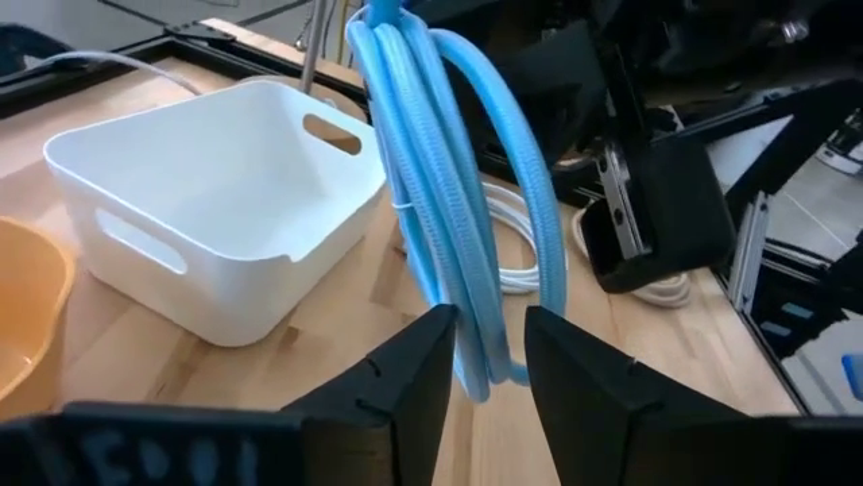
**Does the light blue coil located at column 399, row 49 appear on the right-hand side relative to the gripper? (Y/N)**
N.

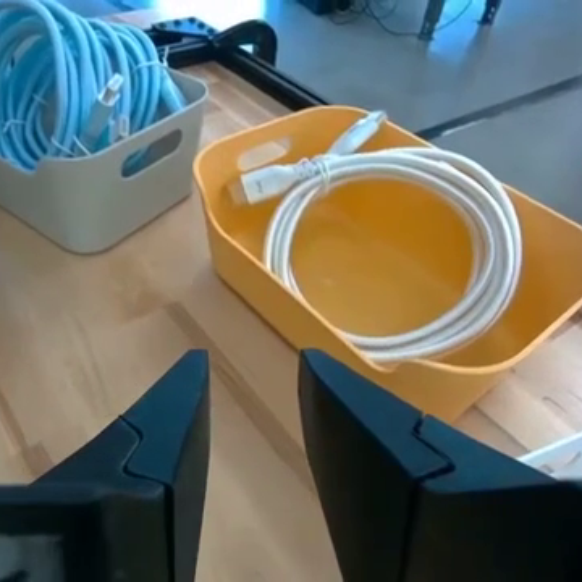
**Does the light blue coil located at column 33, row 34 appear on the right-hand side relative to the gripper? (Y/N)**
N.

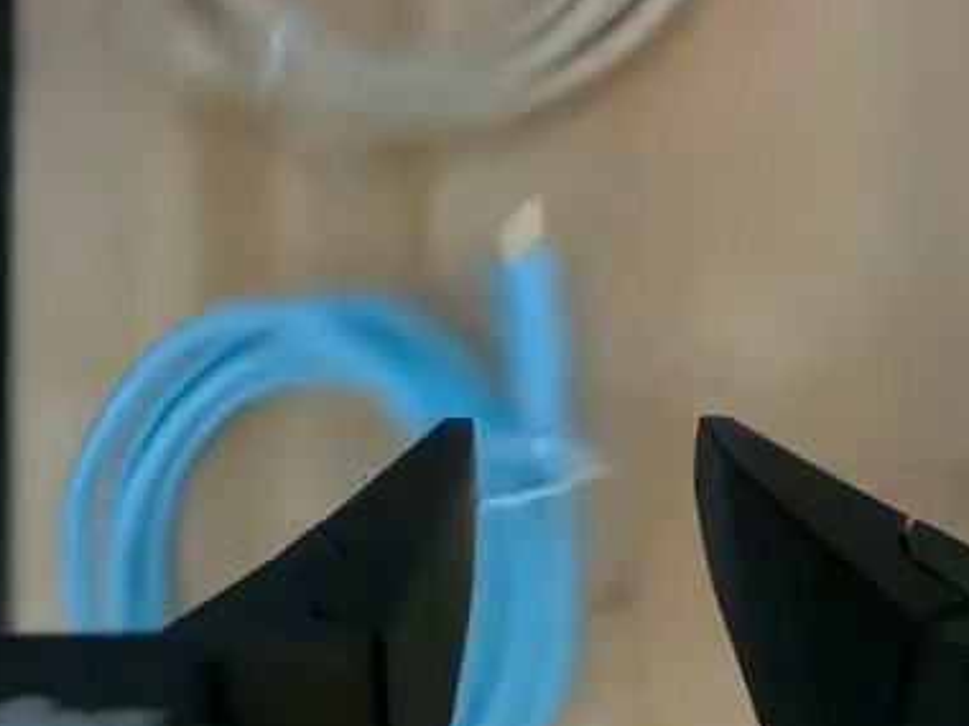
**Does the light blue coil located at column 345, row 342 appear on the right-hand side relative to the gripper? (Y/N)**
N.

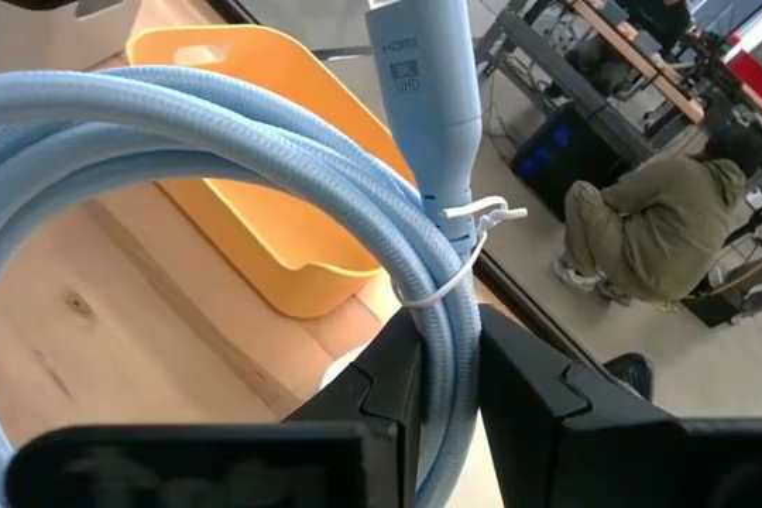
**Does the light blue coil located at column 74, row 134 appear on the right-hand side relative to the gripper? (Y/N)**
N.

